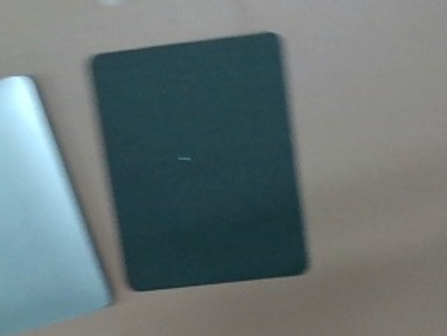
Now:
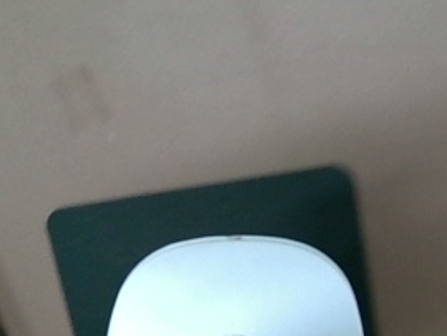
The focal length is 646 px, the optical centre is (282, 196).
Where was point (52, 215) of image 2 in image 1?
[93, 59]
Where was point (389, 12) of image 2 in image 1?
out of view
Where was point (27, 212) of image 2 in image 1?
[77, 56]
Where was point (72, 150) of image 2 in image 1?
[108, 17]
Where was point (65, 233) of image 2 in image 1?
[101, 71]
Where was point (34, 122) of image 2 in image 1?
out of view
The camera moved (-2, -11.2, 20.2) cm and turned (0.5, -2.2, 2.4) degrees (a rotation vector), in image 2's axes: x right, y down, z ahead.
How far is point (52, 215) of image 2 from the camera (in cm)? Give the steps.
Same point in image 1: (93, 59)
Lens distortion: small
Corrected for the turn = (93, 59) rotated by (-0.5, 2.2, -2.4) degrees = (115, 74)
Parallax in y = 74 - 215 = -141 px
Pixels from centre = 74 - 196 = -122 px
Depth = (focal length · move down - pixels from centre · move ahead) / parallax = (646 · (-11.2) - (-122) · 20.2) / (-141) = (-7235.2 - (-2464.4)) / (-141) = -4770.8 / (-141) = 33.8 cm
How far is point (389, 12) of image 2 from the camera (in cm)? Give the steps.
Same point in image 1: out of view, so can't triangulate
Estimated depth ≈ 30.5 cm
